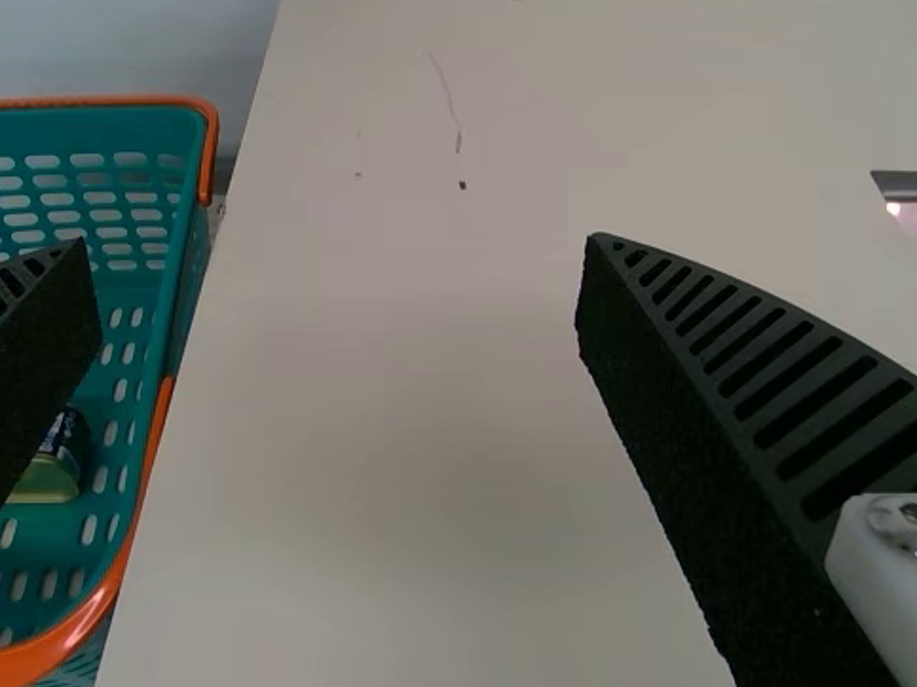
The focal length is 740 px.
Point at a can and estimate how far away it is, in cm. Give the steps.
Pixel: (57, 456)
Opposite edges: (40, 503), (85, 426)
Size in pixels = √((85 - 40)² + (503 - 426)²) = 89 px
Physical size ≈ 6.1 cm
Distance = focal length × physical size / size in pixels = 740 × 6.1 / 89 = 50.7 cm
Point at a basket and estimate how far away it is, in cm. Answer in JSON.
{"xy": [168, 128], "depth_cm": 53.3}
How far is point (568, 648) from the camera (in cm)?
25.9
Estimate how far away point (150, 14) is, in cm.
63.4
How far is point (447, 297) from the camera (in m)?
0.36
